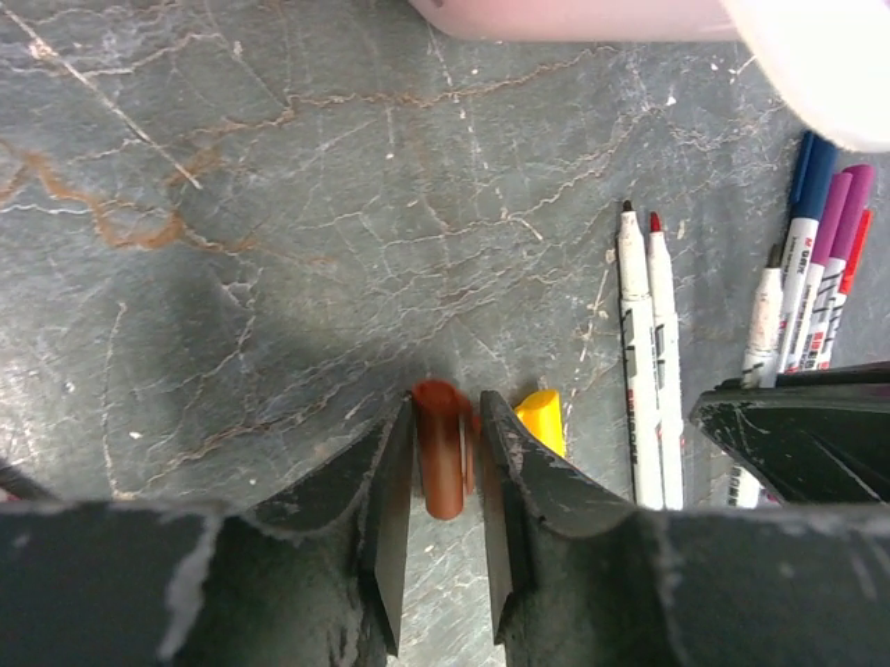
Relative to the hand, does the red pen cap at (844, 288) fall on the left or right?

right

In the direction the gripper is pointing, how far off is the red pen cap at (844, 288)?

approx. 0.087 m

Does reaching the yellow cap at (538, 413) mean moving the hand left or right?

right

Compared with the jaws, is the white pen at (758, 367) on the left or the right?

right

Measure the sideways offset of the blue cap at (816, 159) from the jaws.

0.154 m to the right

Distance from the jaw tips to the white pen at (758, 367) along the approach axis?

approx. 0.025 m

